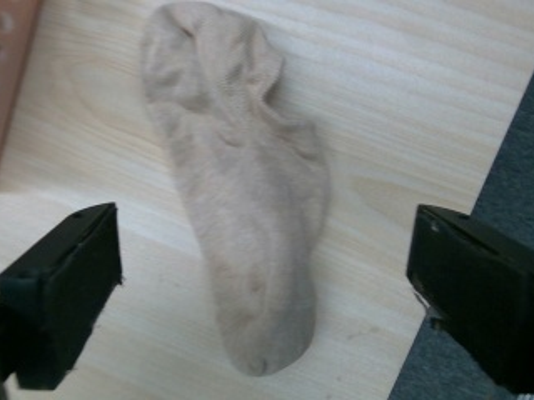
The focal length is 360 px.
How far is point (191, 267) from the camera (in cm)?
19.1
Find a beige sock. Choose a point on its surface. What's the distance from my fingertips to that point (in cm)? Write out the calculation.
Where the fingertips would meet: at (260, 220), depth: about 11.2 cm
Beige sock: at (251, 170), depth: about 18.2 cm
Ahead = object depth - fingertip depth = 18.2 - 11.2 = 7.0 cm
Right of the fingertips: about 0.1 cm
Down from the fingertips: about -2.1 cm
Distance = sqrt(ahead^2 + right^2 + down^2) = sqrt(7.0^2 + 0.1^2 + (-2.1)^2) = 7.3 cm
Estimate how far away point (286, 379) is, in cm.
19.1
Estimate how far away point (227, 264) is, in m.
0.189
